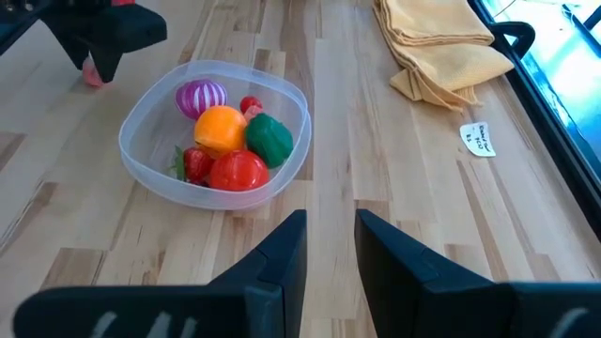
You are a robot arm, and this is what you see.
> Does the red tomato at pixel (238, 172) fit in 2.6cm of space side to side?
nope
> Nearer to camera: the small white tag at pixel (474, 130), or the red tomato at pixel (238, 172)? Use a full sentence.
Comparing how far the small white tag at pixel (474, 130) and the red tomato at pixel (238, 172) are from the camera, the nearer is the red tomato.
